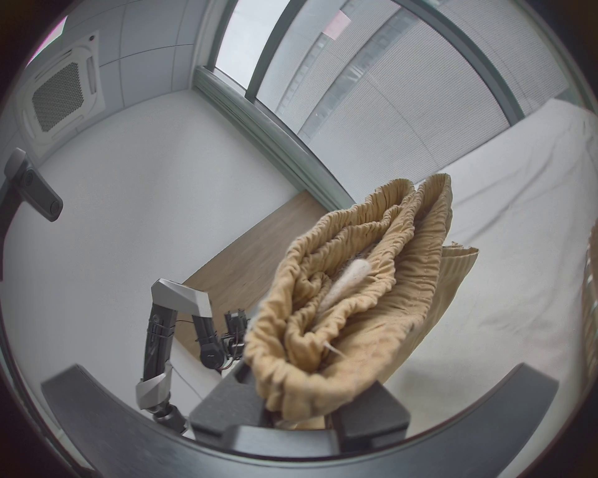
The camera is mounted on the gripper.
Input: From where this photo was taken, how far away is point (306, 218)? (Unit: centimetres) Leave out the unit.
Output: 136.1
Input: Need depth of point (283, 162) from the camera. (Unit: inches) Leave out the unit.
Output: 55.4
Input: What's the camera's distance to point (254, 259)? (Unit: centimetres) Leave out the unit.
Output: 105.2
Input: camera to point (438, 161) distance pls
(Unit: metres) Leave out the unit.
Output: 0.784
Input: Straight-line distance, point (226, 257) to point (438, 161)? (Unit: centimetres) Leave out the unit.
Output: 153.5
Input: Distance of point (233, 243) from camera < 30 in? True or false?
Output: false
